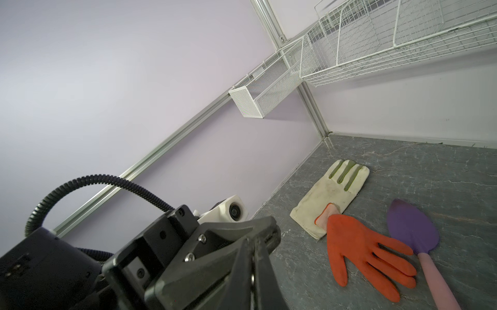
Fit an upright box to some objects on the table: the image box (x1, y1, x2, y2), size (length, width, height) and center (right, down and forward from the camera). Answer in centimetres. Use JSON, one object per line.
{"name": "orange glove", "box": [327, 214, 416, 302], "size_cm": [14.6, 13.5, 2.5], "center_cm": [23.9, 18.6, 36.0]}

